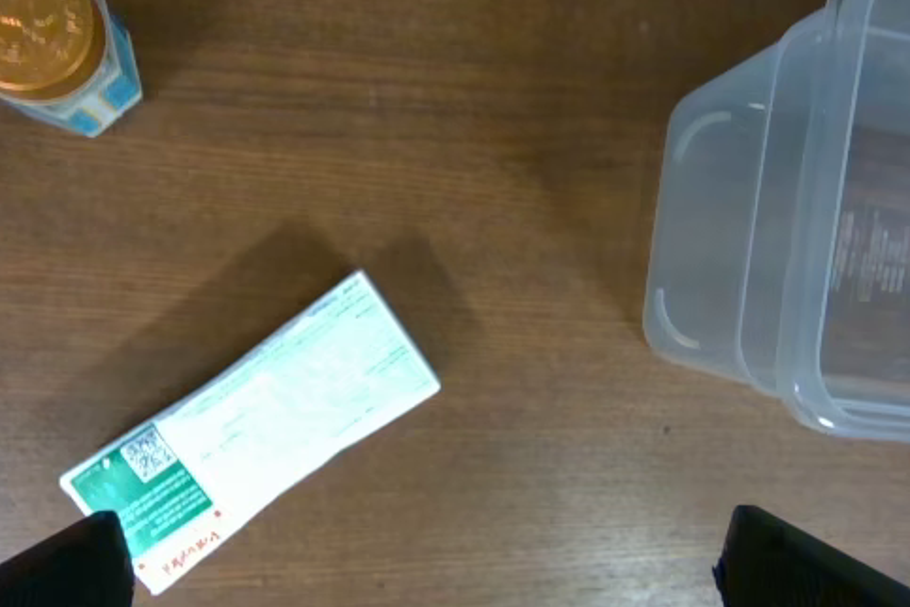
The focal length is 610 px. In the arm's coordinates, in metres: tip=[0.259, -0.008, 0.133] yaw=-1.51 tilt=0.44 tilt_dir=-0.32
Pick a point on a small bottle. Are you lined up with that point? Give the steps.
Small bottle: pixel (38, 40)
Where the gripper would land: (369, 408)
Offset right in the image ≈ -0.092 m
Offset up in the image ≈ 0.106 m
Image right, in the arm's axes = (cos(yaw), sin(yaw)) = (cos(-1.51), sin(-1.51)) = (0.061, -0.998)
Image up, in the arm's axes = (-sin(yaw), cos(yaw)) = (0.998, 0.061)
Move = offset right × image right + offset up × image up = -0.092 × (0.061, -0.998) + 0.106 × (0.998, 0.061) = (0.100, 0.098) m
New position = tip + move = (0.259, -0.008) + (0.100, 0.098) = (0.359, 0.090) m
Distance to move = √(0.100² + 0.098²) = 0.140 m
Lined up (within 0.02 m)? 0.140 ≥ 0.02, so no
